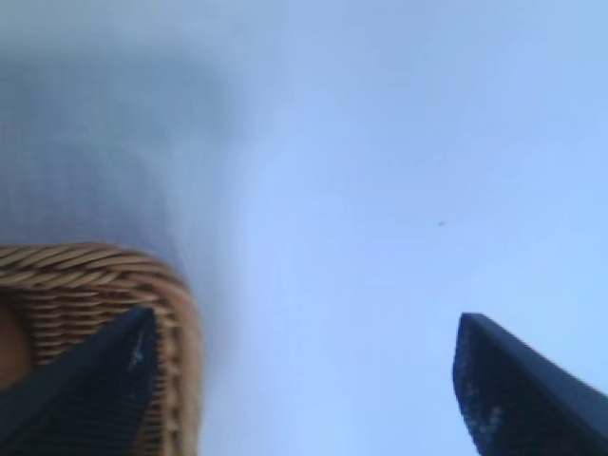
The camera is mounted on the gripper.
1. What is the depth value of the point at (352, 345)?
roughly 11.5 inches
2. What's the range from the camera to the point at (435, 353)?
roughly 11.6 inches
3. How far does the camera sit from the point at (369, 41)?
roughly 11.0 inches
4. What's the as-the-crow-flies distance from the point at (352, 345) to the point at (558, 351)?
roughly 4.9 inches
